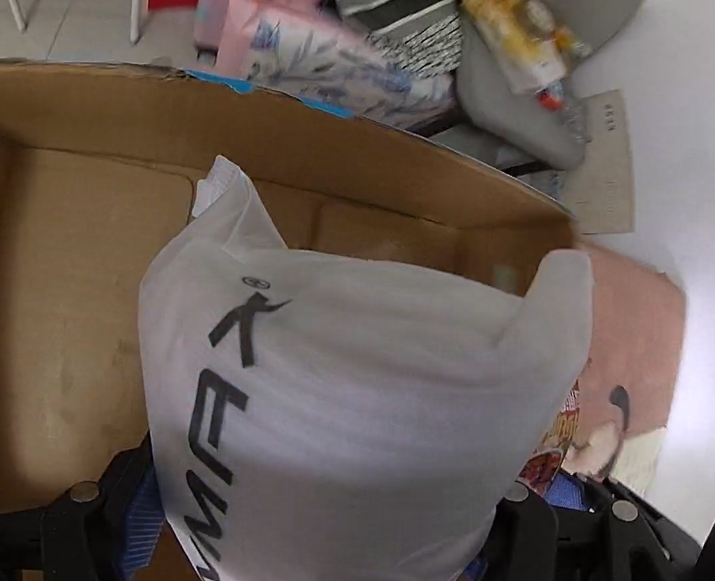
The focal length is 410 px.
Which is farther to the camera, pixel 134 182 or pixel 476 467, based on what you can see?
pixel 134 182

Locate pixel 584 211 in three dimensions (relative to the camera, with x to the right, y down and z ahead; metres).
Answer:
(0.572, -0.196, 0.899)

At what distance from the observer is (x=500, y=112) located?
759 millimetres

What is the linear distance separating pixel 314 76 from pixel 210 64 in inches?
12.19

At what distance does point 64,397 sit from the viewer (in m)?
0.190

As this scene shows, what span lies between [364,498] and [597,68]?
121.6cm

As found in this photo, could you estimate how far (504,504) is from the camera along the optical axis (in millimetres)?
74

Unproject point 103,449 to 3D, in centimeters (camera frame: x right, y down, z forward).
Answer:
(-15.2, 9.8, 20.0)

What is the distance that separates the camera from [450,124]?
86.2cm

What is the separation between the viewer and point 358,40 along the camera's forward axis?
697 mm

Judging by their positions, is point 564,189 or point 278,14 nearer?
point 278,14

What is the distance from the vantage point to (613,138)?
82.6 centimetres

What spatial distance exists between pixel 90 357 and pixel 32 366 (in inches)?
1.54

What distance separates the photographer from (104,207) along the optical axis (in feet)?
0.656

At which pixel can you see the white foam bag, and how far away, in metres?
(360, 414), 0.062 metres

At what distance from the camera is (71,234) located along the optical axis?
191mm

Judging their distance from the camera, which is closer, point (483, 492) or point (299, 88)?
point (483, 492)
